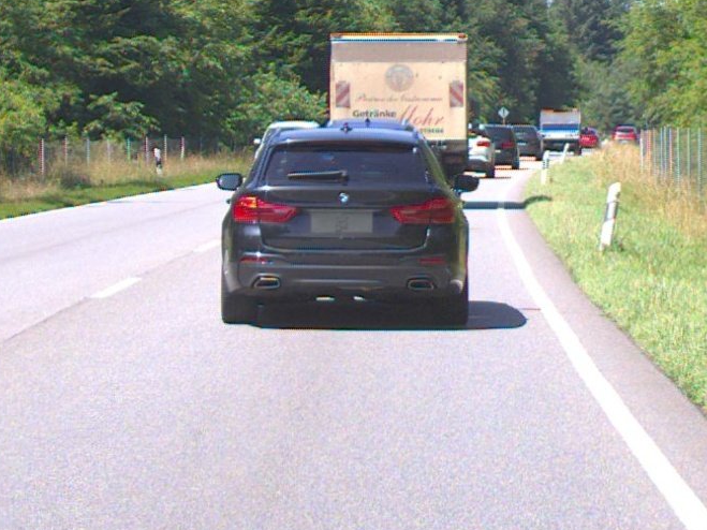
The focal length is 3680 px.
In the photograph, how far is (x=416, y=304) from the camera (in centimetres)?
2686

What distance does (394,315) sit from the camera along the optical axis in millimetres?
28937

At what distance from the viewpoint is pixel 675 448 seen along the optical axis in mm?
17192

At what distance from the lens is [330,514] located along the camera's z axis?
14298mm
